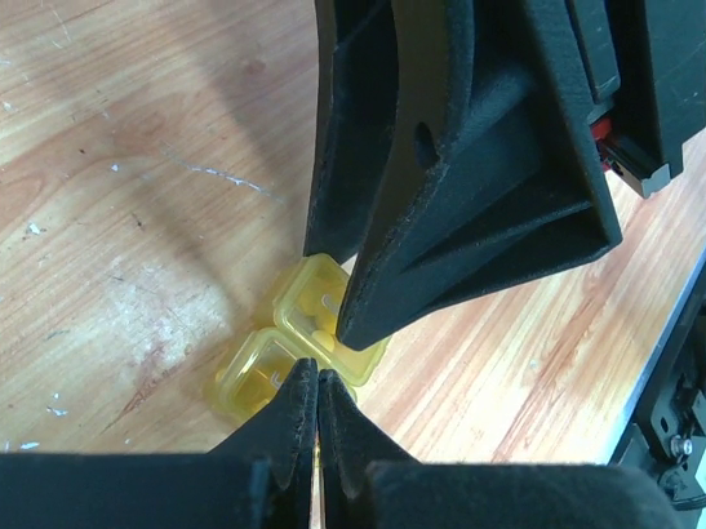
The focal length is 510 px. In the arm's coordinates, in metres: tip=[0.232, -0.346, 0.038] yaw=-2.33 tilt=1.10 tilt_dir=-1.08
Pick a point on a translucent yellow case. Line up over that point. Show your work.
Translucent yellow case: at (301, 306)
Spot straight below the gripper: (273, 376)
Offset right in the image: about -0.003 m
Offset up in the image: about 0.022 m
Image right, in the arm's axes = (cos(yaw), sin(yaw)) = (cos(-2.33), sin(-2.33)) = (-0.688, -0.725)
Image up, in the arm's axes = (-sin(yaw), cos(yaw)) = (0.725, -0.688)
Move = offset right * image right + offset up * image up = -0.003 * (-0.688, -0.725) + 0.022 * (0.725, -0.688) = (0.018, -0.013) m
Target = tip + move = (0.232, -0.346) + (0.018, -0.013) = (0.250, -0.359) m
Distance to move = sqrt(0.018^2 + (-0.013)^2) = 0.022 m
Already lined up (within 0.02 m)? 0.022 >= 0.02, so no
